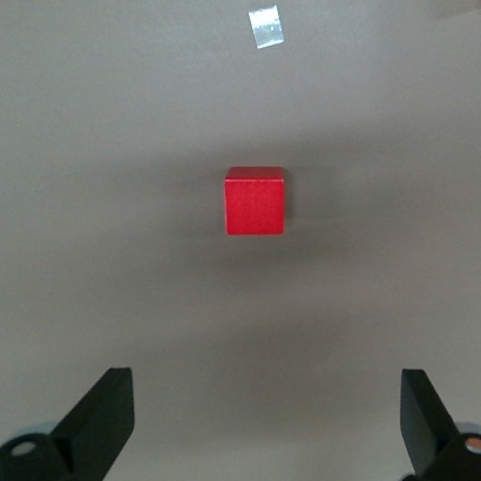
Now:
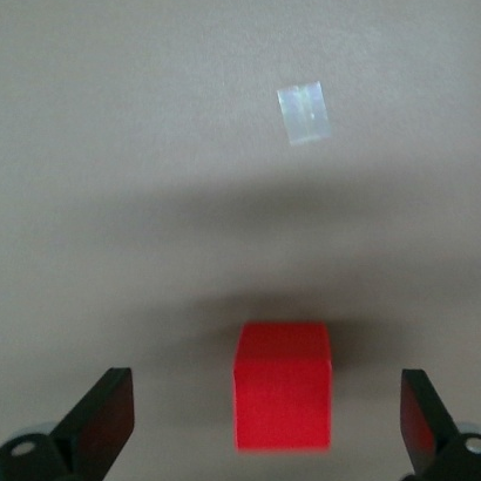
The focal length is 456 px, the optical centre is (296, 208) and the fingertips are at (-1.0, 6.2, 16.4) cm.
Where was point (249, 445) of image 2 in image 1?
[234, 231]
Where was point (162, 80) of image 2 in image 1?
[173, 3]
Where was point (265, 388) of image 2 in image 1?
[244, 195]
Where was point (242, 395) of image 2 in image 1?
[229, 198]
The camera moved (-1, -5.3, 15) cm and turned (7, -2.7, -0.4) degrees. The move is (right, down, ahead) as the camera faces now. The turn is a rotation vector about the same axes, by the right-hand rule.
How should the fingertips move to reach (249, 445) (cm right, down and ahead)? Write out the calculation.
Match in image 1: (234, 231)
Lens distortion: small
With the camera's turn undone = (234, 231) rotated by (-7, 2.7, 0.4) degrees = (255, 287)
Disparity in y = 287 - 445 = -158 px
Pixels from centre = 287 - 208 = 79 px
Depth = (focal length · move down - pixels from centre · move ahead) / disparity = (456 · (-5.3) - 79 · 15) / (-158) = (-2416.8 - 1185) / (-158) = -3601.8 / (-158) = 22.8 cm
Right of the camera ≈ -2.4 cm
Down from the camera ≈ 12.0 cm
Offset = (right, down, depth) - fingertips = (-2.4, 12.0, 22.8) - (-1.0, 6.2, 16.4) = (-1.4, 5.8, 6.4) cm
Between the fingers? no
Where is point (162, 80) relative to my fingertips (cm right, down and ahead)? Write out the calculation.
Match in image 1: (173, 3)
Lens distortion: small
With the camera's turn undone = (173, 3) rotated by (-7, 2.7, 0.4) degrees = (202, 68)
Disparity in x = 202 - 162 = 40 px
Pixels from centre = 202 - 296 = -94 px
Depth = (focal length · move right - pixels from centre · move ahead) / disparity = (456 · (-1) - (-94) · 15) / 40 = (-456 - (-1410)) / 40 = 954 / 40 = 23.9 cm
Right of the camera = (x - centre x) · depth / focal length = (162 - 296) · 23.9 / 456 = -7.0 cm
Down from the camera = (y - centre y) · depth / focal length = (80 - 208) · 23.9 / 456 = -6.7 cm
Offset = (right, down, depth) - fingertips = (-7.0, -6.7, 23.9) - (-1.0, 6.2, 16.4) = (-6.0, -12.9, 7.5) cm
Between the fingers? no
